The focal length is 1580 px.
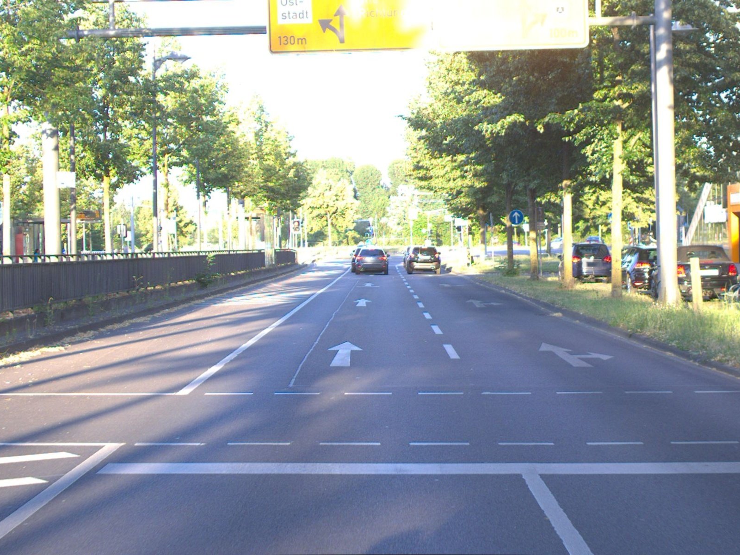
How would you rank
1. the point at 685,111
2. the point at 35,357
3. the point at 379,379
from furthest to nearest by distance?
1. the point at 685,111
2. the point at 35,357
3. the point at 379,379

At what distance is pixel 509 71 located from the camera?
124 ft

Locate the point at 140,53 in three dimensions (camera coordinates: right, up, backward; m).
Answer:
(-5.10, 4.94, -35.30)

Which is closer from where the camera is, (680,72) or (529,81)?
(680,72)

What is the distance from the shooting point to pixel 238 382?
55.8 ft

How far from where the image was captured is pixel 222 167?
5649 cm

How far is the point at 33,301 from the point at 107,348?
10.8 ft

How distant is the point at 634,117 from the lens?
36975 millimetres

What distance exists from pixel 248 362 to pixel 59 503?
10.5 metres

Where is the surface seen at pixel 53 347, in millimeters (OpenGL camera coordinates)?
(-4520, -994, -22685)

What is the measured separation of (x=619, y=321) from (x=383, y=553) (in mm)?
21005

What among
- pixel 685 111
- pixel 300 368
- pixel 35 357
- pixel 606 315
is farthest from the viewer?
pixel 685 111

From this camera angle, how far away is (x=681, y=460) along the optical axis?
11.1m

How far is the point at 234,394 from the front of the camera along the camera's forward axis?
15.9 meters

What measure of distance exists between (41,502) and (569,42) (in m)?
23.7

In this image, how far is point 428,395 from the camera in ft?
51.6

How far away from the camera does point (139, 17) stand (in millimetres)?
36060

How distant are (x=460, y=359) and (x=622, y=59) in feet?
58.2

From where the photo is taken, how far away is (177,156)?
154 ft

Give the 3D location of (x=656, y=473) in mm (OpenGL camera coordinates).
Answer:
(1899, -1288, -10468)

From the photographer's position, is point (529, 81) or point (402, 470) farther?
point (529, 81)

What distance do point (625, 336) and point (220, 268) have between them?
2522cm

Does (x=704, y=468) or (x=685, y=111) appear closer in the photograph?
(x=704, y=468)
